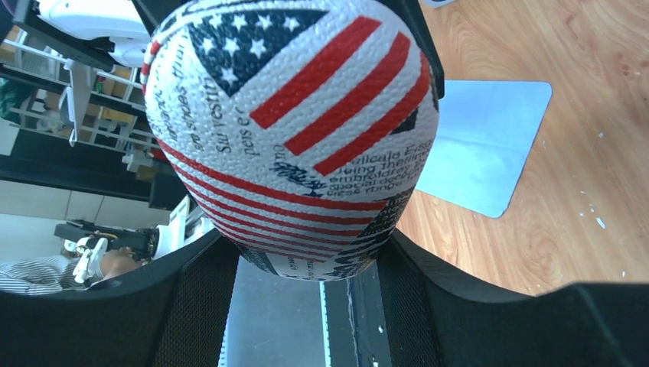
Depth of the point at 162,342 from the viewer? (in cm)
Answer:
7.5 centimetres.
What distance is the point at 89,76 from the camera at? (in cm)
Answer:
81.9 centimetres.
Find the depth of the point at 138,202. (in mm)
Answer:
4021 millimetres.
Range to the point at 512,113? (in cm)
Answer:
32.2 centimetres.
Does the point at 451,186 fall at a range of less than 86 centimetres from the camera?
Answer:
Yes.
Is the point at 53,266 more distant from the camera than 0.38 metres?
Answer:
Yes.
